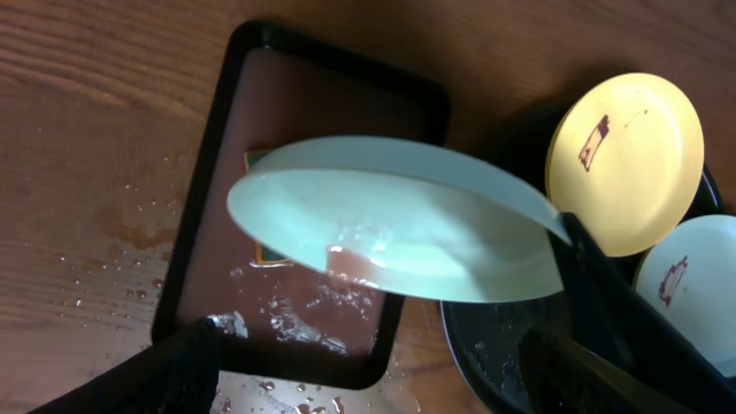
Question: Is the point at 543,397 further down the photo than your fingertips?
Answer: Yes.

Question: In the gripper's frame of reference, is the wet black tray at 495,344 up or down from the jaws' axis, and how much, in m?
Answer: Down 0.218m.

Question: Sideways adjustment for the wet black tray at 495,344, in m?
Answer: Right 0.126m.

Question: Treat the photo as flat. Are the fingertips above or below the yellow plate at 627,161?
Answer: Below.

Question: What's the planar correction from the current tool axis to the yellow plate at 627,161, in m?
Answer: Right 0.272m, down 0.056m.

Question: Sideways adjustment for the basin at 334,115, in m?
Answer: Left 0.033m.

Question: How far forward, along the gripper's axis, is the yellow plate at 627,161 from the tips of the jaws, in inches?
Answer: Around 12.0in.

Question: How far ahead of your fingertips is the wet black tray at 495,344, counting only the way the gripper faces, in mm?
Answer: Around 207mm.

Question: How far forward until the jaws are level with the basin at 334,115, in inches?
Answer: Around 10.5in.

